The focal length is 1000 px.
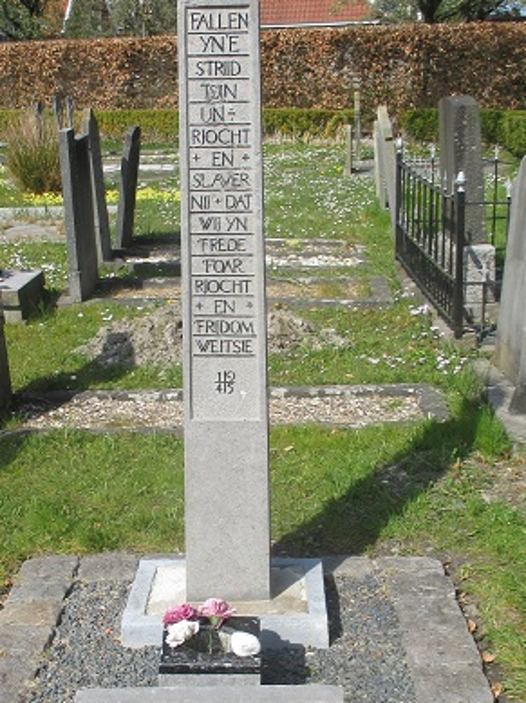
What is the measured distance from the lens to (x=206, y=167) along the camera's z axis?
11.7 feet

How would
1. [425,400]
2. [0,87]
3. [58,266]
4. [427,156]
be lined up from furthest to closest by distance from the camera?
[0,87] → [427,156] → [58,266] → [425,400]

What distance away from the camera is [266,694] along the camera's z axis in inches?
117

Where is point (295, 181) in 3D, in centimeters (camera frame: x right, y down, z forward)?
(58, -304, 1825)

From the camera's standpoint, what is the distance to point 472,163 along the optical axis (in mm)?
10758

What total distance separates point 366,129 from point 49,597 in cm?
2286

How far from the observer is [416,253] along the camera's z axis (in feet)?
33.8

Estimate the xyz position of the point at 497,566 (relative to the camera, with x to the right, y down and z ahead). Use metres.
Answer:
(1.08, 0.99, 4.56)

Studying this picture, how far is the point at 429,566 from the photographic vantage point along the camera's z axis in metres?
4.56

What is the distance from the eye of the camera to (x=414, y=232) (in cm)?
1082

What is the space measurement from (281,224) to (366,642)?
34.1ft

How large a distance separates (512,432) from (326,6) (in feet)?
128

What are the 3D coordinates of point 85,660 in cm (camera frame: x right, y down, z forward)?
(-70, 122, 384)

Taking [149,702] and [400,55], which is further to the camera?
[400,55]

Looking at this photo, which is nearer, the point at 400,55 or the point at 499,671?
the point at 499,671

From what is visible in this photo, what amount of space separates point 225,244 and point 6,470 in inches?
109

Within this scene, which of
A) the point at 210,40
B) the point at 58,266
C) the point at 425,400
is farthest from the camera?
the point at 58,266

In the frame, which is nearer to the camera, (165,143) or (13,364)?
(13,364)

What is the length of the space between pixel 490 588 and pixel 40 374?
14.3 feet

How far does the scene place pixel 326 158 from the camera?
21990 mm

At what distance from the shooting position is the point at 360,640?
3.96 meters

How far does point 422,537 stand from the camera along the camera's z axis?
489 centimetres

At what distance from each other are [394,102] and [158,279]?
18.1 meters
